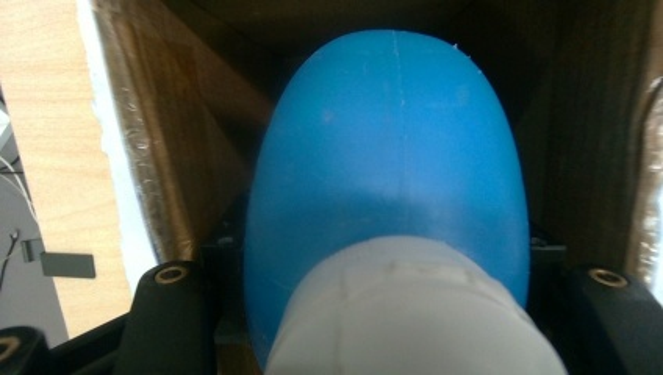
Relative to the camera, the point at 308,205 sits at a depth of 2.8 in.
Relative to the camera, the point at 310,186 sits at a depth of 2.8 in.
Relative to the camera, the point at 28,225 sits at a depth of 19.5 in.
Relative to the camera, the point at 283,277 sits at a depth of 2.8 in.
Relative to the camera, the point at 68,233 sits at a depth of 10.7 in.
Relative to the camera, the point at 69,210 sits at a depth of 10.5 in.
